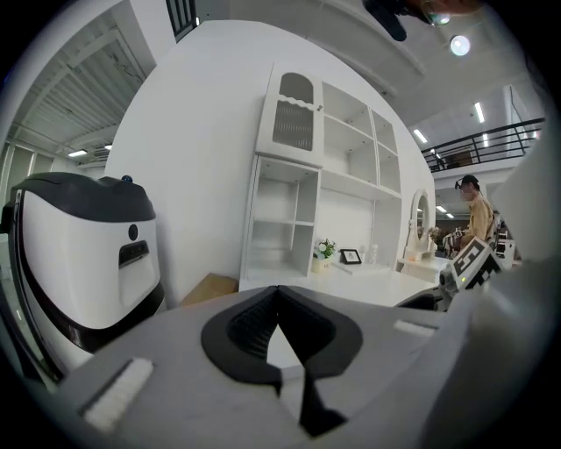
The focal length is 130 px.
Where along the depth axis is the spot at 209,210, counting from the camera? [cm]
That's 68.0 cm.
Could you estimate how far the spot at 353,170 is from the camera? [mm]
Close to 832 mm.
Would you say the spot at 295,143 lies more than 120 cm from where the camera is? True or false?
False
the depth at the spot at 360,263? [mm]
837 mm.
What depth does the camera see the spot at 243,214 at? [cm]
Estimated at 72.1 cm.
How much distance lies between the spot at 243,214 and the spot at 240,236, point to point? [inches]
About 4.9 in, straight-line.
